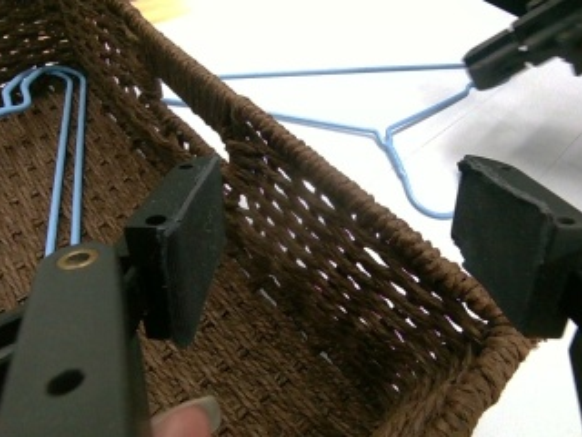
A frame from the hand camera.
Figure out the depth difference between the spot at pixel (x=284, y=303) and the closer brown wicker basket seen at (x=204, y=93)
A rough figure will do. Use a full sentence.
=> Depth-wise, the spot at pixel (x=284, y=303) exceeds the brown wicker basket seen at (x=204, y=93) by 40 mm.
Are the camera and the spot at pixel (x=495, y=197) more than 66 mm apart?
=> yes
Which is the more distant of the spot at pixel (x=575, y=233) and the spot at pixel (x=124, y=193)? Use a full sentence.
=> Between the spot at pixel (x=124, y=193) and the spot at pixel (x=575, y=233), the one that lies farther from the camera is the spot at pixel (x=124, y=193).
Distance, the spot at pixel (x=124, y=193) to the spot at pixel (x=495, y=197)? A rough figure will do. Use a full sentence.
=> The spot at pixel (x=124, y=193) and the spot at pixel (x=495, y=197) sit about 251 mm from each other.
